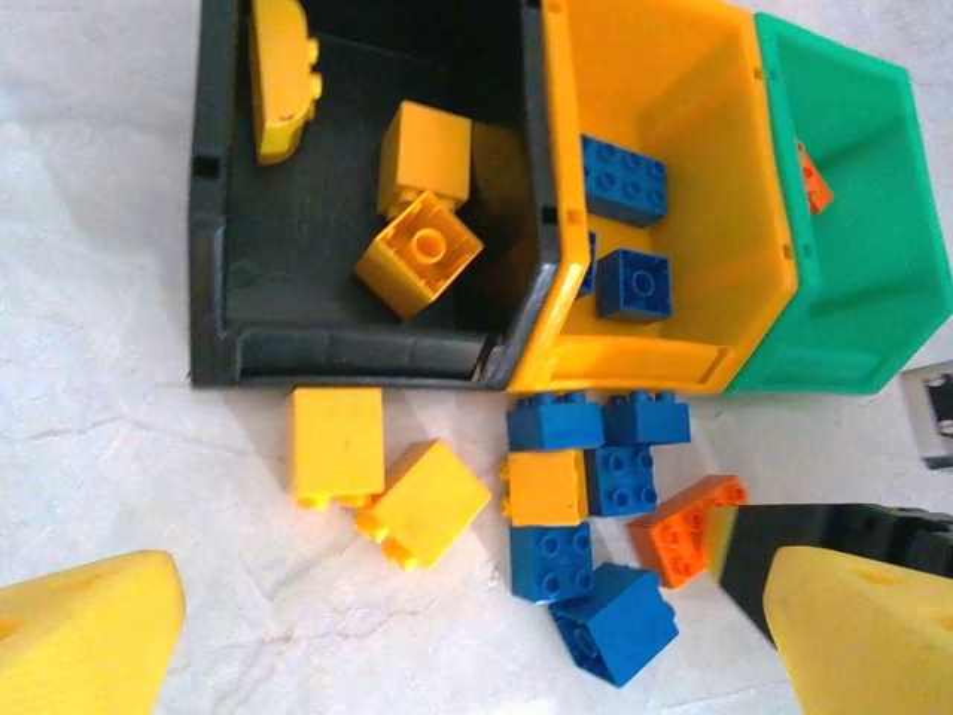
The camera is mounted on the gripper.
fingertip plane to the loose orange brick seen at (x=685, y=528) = 14.6 cm
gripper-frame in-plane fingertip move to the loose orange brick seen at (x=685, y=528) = right: 10.4 cm / down: 12.2 cm
